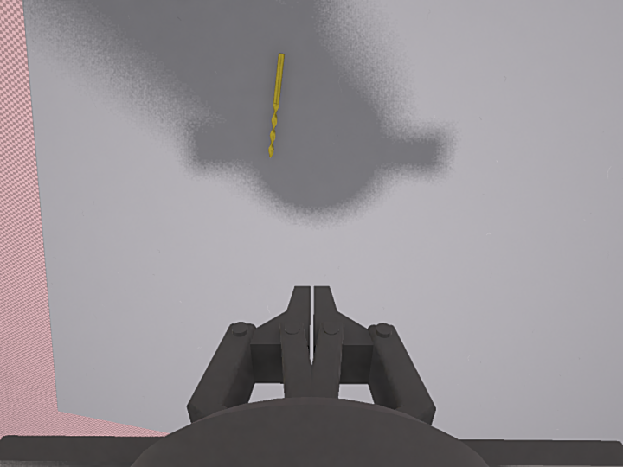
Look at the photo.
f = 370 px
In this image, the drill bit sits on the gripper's left.
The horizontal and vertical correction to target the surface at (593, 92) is 16.7 centimeters to the right and 4.8 centimeters up.
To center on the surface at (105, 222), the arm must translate left.
